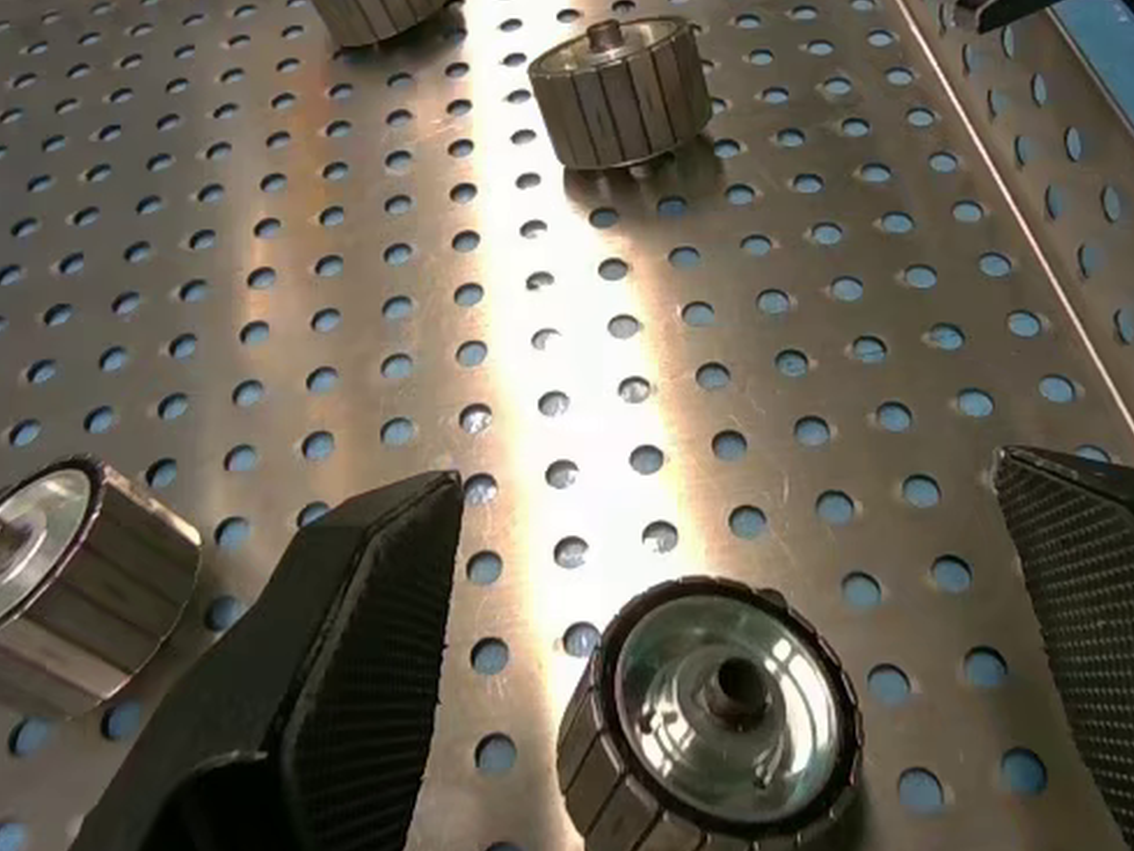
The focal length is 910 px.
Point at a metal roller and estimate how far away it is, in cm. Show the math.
Position in the image: (710, 738)
Edges: (578, 833), (827, 647)
Span in the image = sqrt((827 - 578)^2 + (833 - 647)^2) = 311 px
Real span: about 4.2 cm
Depth = focal length * real span / span in the image = 910 * 4.2 / 311 = 12.3 cm
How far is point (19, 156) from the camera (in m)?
0.247
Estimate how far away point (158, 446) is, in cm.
18.9
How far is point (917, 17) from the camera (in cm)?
23.5
